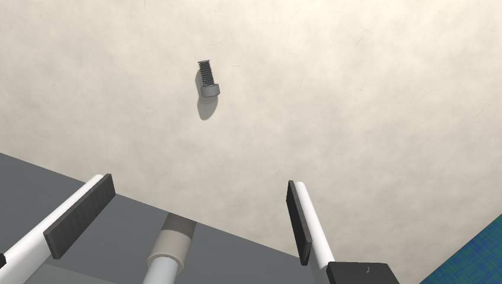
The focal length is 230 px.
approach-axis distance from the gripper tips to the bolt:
29.4 centimetres
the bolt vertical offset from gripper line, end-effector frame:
0.2 centimetres up
